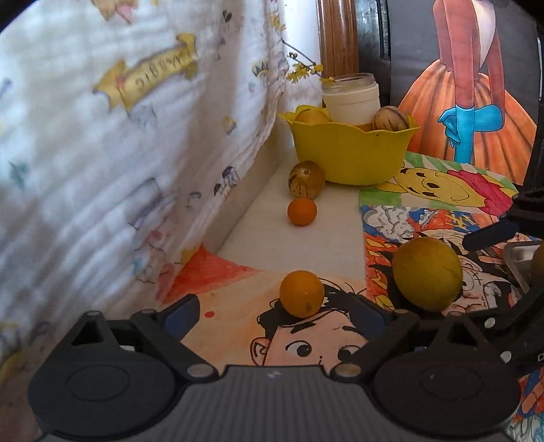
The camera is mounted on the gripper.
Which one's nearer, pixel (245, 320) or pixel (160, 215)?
Pixel (160, 215)
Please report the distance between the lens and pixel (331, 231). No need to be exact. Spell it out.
Eleven inches
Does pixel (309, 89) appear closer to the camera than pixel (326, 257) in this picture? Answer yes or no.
No
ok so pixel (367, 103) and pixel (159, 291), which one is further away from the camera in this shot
Pixel (367, 103)
